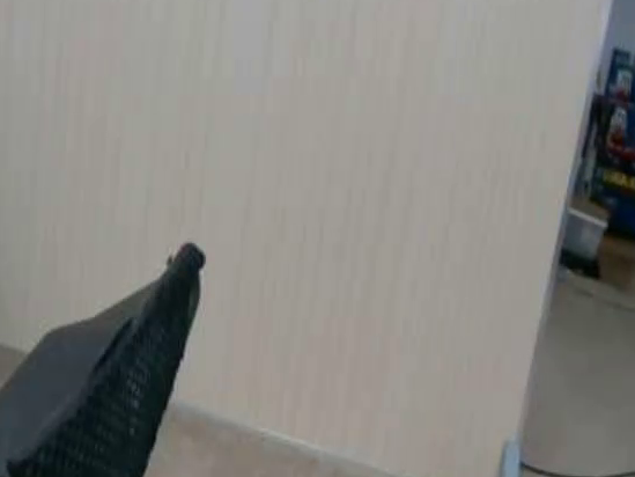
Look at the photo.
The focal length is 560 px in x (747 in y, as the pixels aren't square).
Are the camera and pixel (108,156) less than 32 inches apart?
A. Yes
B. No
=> B.
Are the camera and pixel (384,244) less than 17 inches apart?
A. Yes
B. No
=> B.
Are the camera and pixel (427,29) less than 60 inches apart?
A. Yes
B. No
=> A.
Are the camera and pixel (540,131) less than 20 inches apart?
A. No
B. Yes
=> A.
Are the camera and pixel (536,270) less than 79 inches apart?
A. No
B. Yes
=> B.
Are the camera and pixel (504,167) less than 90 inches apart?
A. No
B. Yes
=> B.
